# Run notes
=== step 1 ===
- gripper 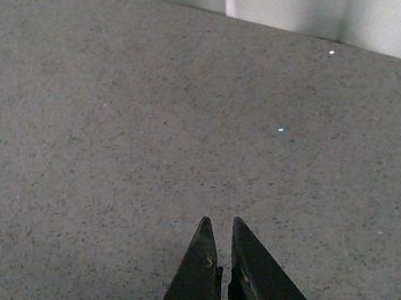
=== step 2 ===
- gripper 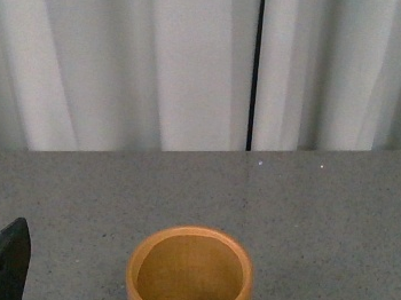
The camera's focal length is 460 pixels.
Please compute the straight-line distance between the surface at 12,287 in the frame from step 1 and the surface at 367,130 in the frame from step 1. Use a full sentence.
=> The distance from the surface at 12,287 in the frame from step 1 to the surface at 367,130 in the frame from step 1 is 35.2 cm.
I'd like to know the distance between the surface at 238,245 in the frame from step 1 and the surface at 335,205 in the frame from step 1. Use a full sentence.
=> The distance separating the surface at 238,245 in the frame from step 1 and the surface at 335,205 in the frame from step 1 is roughly 33.1 cm.
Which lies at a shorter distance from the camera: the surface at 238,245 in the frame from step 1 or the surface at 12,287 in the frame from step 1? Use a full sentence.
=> Out of the surface at 238,245 in the frame from step 1 and the surface at 12,287 in the frame from step 1, closest to the camera is the surface at 238,245 in the frame from step 1.
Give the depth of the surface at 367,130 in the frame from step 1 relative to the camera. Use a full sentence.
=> The surface at 367,130 in the frame from step 1 is at a depth of 42.8 cm.
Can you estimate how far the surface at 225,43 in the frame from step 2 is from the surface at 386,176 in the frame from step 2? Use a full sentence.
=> The distance from the surface at 386,176 in the frame from step 2 to the surface at 225,43 in the frame from step 2 is 27.8 cm.
